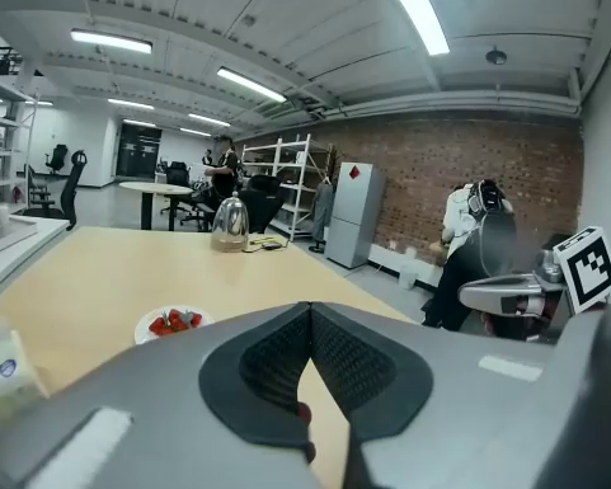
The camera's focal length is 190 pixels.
Input: what is distance of the spot at <313, 76> to the camera
Reply in plain English.
Output: The spot at <313, 76> sits about 2.32 m away.
Input: What's the range from the camera to the spot at <372, 51>? Reply in plain English.
Output: It's roughly 1.50 m from the lens.
Input: Find the depth of the spot at <142, 120>. Reply in plain English.
Output: I'd say 3.61 m.
Input: Camera-to-spot at <140, 309> range? Reply in plain English.
Output: Looks like 0.34 m.
Input: Which one is less deep in the scene, the spot at <338, 118> or the spot at <167, 111>? Reply in plain English.
Output: The spot at <338, 118> is nearer.
Input: Camera distance of the spot at <334, 191>? Reply in plain English.
Output: The camera is 3.09 m from the spot at <334, 191>.
